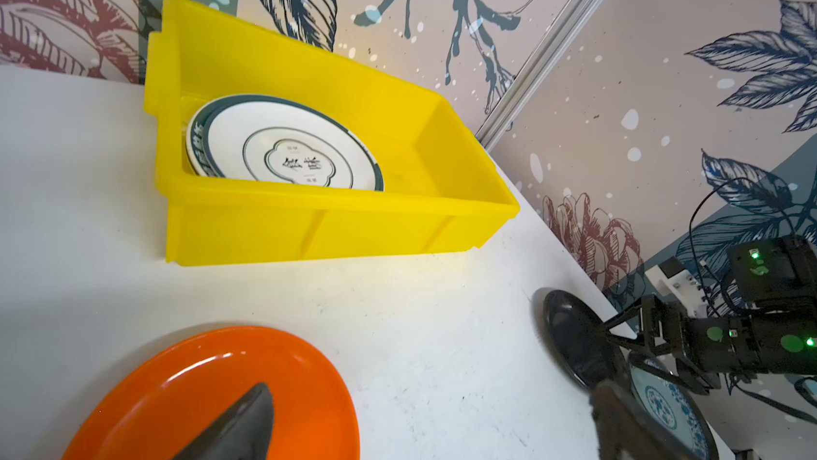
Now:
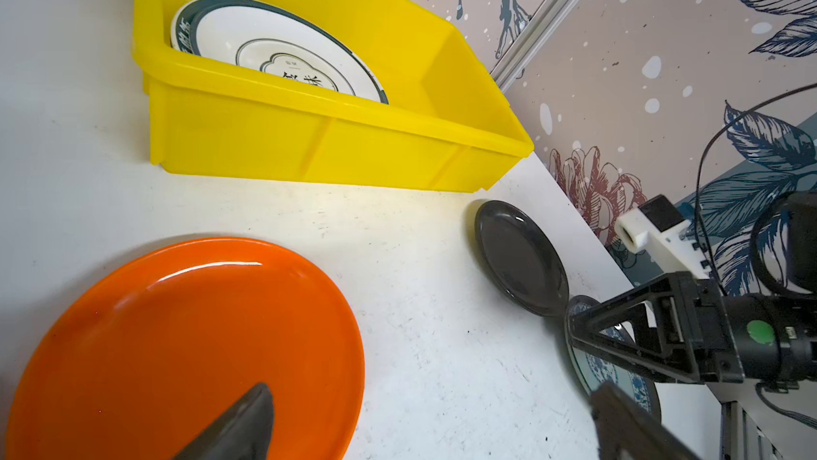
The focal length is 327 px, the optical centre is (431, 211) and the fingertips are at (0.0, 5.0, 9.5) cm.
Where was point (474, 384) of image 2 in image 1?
[469, 454]
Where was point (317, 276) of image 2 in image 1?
[314, 357]
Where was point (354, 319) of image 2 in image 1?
[350, 396]
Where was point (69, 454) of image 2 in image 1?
out of view
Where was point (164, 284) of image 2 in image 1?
[176, 380]
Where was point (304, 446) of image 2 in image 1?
out of view
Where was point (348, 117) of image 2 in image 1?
[344, 208]
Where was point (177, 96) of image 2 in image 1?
[193, 209]
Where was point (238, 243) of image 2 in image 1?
[242, 331]
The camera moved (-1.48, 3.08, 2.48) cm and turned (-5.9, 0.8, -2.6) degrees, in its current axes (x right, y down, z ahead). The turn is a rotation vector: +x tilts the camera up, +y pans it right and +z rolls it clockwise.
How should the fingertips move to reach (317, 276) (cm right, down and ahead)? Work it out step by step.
Match in image 1: (314, 357)
Lens distortion: small, but non-square pixels can throw off triangulation
Depth ≈ 23.2 cm
Right of the camera ≈ -8.1 cm
Down from the camera ≈ 4.3 cm
Offset = (right, down, depth) - fingertips = (-8.1, 4.3, 23.2) - (0.0, 5.0, 9.5) = (-8.1, -0.7, 13.7) cm
Between the fingers? no
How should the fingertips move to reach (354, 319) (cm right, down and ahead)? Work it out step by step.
Match in image 1: (350, 396)
Lens distortion: small, but non-square pixels can throw off triangulation
Depth ≈ 22.8 cm
Right of the camera ≈ -5.3 cm
Down from the camera ≈ 7.0 cm
Offset = (right, down, depth) - fingertips = (-5.3, 7.0, 22.8) - (0.0, 5.0, 9.5) = (-5.3, 2.0, 13.3) cm
Between the fingers? no
